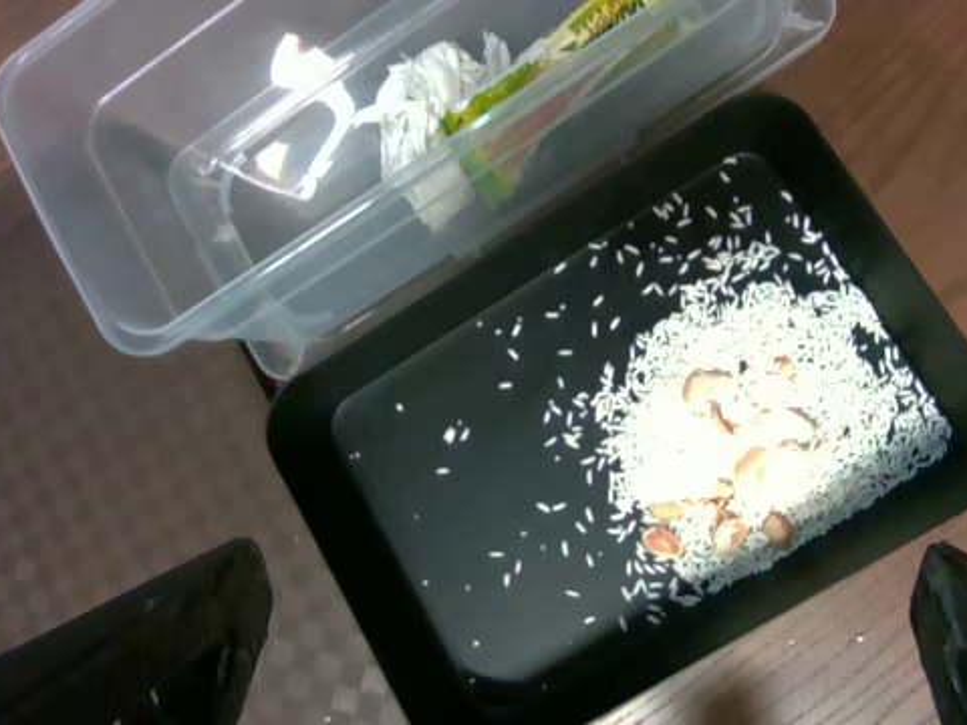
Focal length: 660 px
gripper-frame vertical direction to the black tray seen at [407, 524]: Down
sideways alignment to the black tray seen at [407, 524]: Left 8.5 cm
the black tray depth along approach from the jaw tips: 18.0 cm
